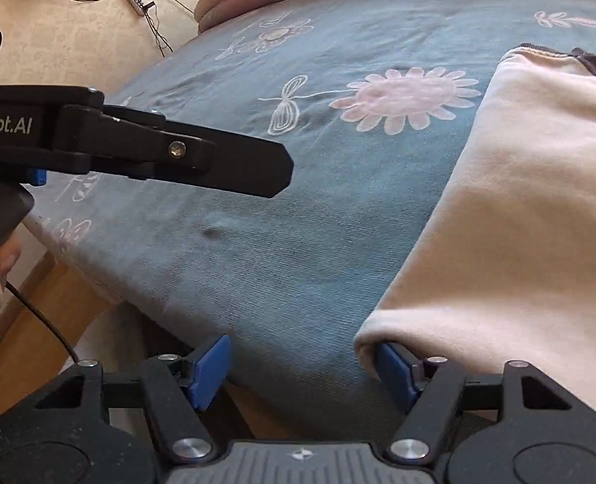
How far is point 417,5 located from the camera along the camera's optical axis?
1.747ft

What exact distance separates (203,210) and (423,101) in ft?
0.729

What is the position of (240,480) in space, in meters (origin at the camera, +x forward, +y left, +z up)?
(0.049, 0.009, -0.037)

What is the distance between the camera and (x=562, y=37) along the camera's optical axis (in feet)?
1.013

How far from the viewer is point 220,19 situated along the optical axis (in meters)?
1.268

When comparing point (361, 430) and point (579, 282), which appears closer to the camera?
point (579, 282)

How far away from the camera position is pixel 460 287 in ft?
0.506

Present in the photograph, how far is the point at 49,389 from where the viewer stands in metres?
0.069

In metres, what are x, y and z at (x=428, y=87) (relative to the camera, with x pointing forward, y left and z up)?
(0.321, -0.126, 0.151)

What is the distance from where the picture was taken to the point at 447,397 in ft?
0.240

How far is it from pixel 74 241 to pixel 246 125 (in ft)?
0.870

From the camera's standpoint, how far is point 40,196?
0.643m

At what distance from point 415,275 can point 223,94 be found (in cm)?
45.4

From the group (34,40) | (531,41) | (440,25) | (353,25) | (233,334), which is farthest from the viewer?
(34,40)

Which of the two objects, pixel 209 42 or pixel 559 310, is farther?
pixel 209 42

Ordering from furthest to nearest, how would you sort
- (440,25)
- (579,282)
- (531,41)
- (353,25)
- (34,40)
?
(34,40) > (353,25) > (440,25) > (531,41) > (579,282)

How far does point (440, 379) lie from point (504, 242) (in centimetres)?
9.7

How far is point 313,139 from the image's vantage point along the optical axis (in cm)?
32.6

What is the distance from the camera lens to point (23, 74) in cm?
120.1

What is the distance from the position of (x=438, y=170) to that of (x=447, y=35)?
0.976 feet

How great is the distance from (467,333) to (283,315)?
108mm

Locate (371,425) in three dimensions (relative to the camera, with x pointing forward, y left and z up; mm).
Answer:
(155, -34, -86)

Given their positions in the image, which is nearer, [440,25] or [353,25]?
[440,25]
